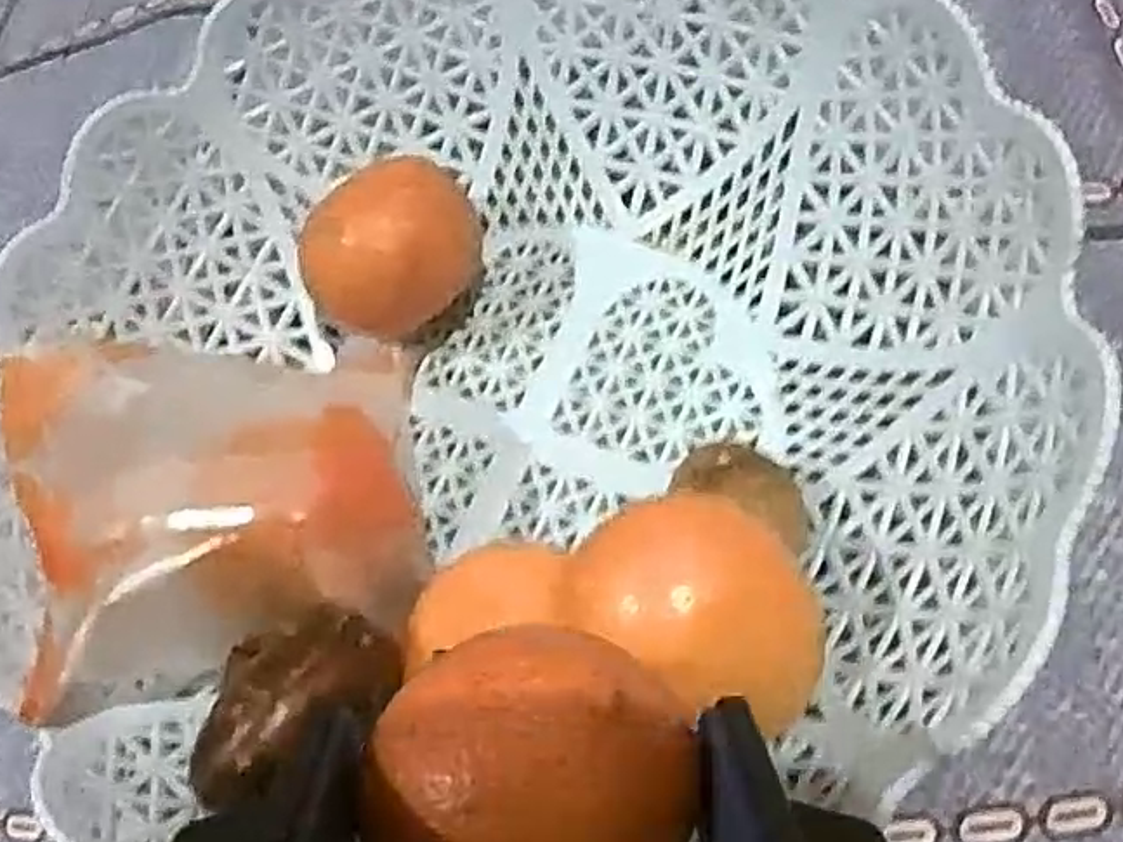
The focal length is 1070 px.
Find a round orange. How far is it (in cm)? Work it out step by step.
Location: (688, 582)
Opposite edges: (606, 522), (815, 686)
Size in pixels = √((815 − 606)² + (686 − 522)²) = 266 px
Physical size ≈ 4.0 cm
Depth = focal length × physical size / size in pixels = 1070 × 4.0 / 266 = 16.1 cm
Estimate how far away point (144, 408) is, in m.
0.19
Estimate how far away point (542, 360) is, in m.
0.23
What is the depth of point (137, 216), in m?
0.23
